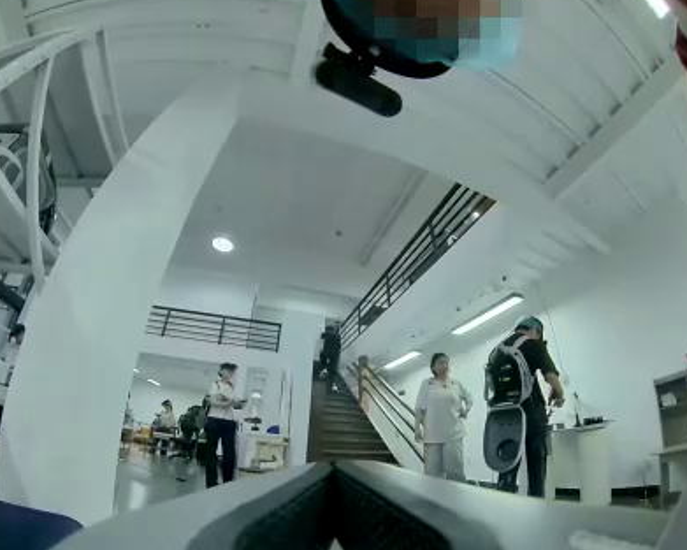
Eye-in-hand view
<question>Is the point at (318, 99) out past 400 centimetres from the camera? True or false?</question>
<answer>False</answer>
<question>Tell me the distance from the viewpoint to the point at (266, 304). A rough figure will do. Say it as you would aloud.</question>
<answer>Six hundred twelve centimetres</answer>
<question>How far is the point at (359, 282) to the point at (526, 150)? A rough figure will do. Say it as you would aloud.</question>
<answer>Five hundred thirty-four centimetres</answer>
